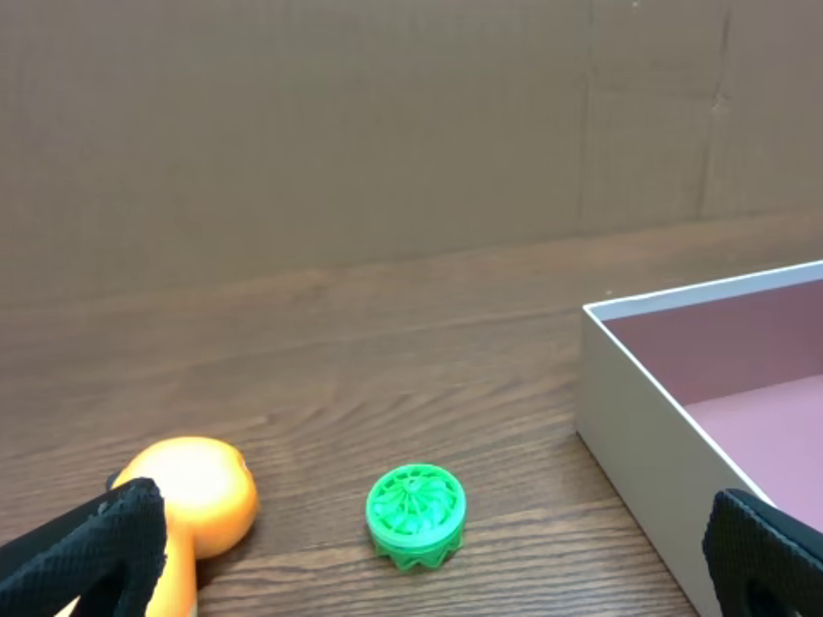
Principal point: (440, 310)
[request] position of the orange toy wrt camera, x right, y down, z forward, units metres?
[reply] [-0.121, 0.076, 0.272]
